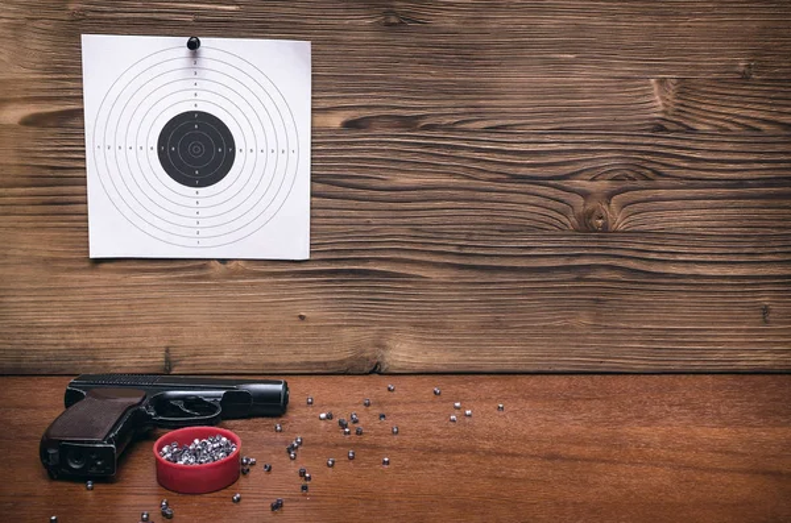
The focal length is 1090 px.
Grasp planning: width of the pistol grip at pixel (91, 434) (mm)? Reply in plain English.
The estimated width of the pistol grip at pixel (91, 434) is 45 millimetres.

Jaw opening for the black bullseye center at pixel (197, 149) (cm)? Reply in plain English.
A grasp on the black bullseye center at pixel (197, 149) requires a jaw opening of about 6.1 centimetres.

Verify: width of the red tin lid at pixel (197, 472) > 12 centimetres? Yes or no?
no

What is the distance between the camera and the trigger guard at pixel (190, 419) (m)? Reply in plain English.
The trigger guard at pixel (190, 419) appears at a camera distance of 0.740 metres.

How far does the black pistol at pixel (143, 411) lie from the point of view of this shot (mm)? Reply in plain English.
The z-distance from the camera to the black pistol at pixel (143, 411) is 731 millimetres.

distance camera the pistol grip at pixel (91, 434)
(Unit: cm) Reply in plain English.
The pistol grip at pixel (91, 434) lies at roughly 67.4 centimetres from the camera.

